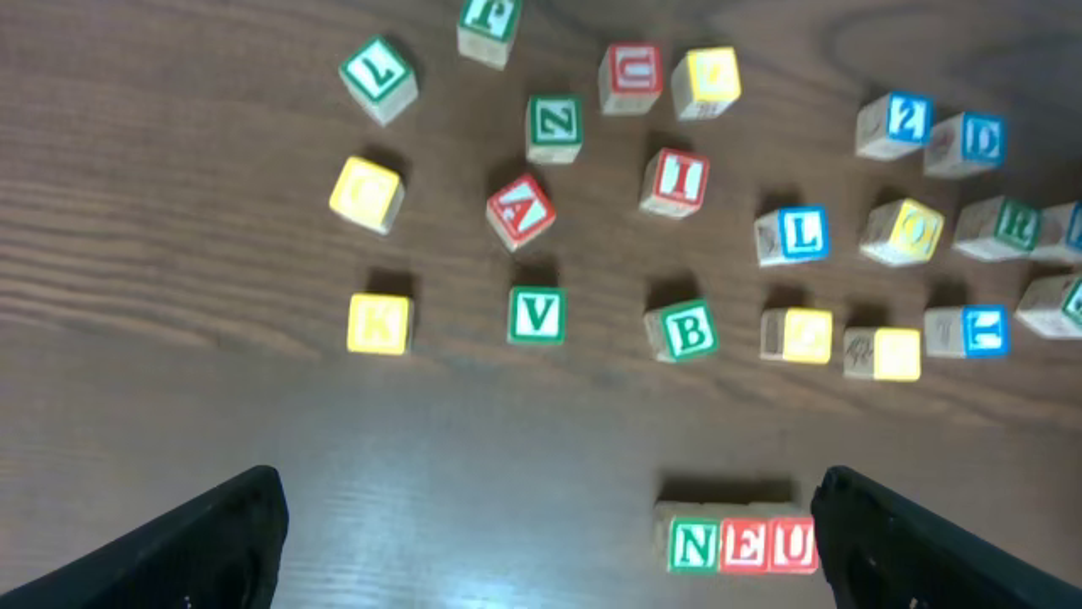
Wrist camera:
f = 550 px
Question: Is the wooden block at 707,75 broader than 0.7 inches? True or false?
Answer: true

Question: How far should the green-faced cube at 553,110 move left/right, up/down and forward/back, in the camera's frame, to reach where the wooden block at 707,75 is?
Answer: right: 3.6 inches, up: 1.0 inches, forward: 0.5 inches

